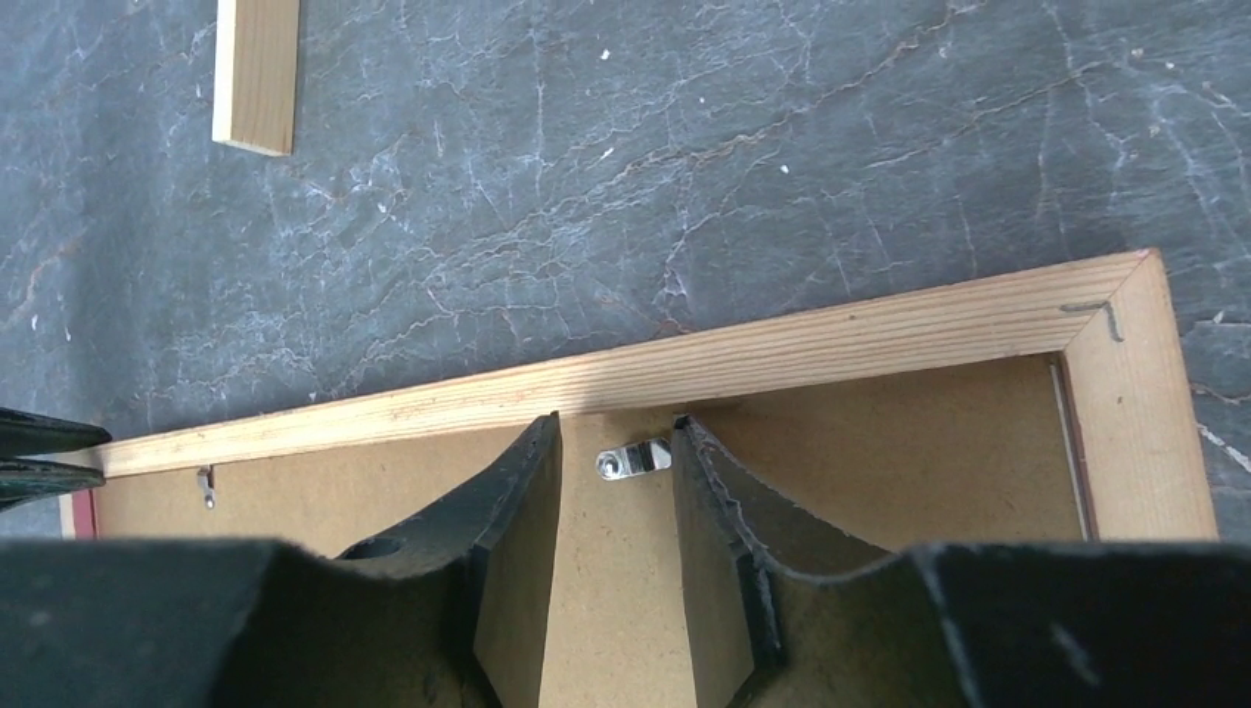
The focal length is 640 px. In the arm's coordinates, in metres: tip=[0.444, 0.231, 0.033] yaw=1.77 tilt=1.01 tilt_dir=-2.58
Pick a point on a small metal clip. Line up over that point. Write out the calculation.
Small metal clip: at (640, 457)
Spot straight below the gripper: (652, 422)
Offset right in the image ~ -0.002 m
Offset up in the image ~ -0.010 m
Image right, in the arm's axes = (cos(yaw), sin(yaw)) = (cos(1.77), sin(1.77)) = (-0.198, 0.980)
Image up, in the arm's axes = (-sin(yaw), cos(yaw)) = (-0.980, -0.198)
Move = offset right * image right + offset up * image up = -0.002 * (-0.198, 0.980) + (-0.010) * (-0.980, -0.198) = (0.010, 0.000) m
Target = tip + move = (0.444, 0.231) + (0.010, 0.000) = (0.454, 0.231) m
Length of the move = sqrt(0.010**2 + 0.000**2) = 0.010 m
Lined up to begin with (within 0.02 m)? 0.010 < 0.02, so yes
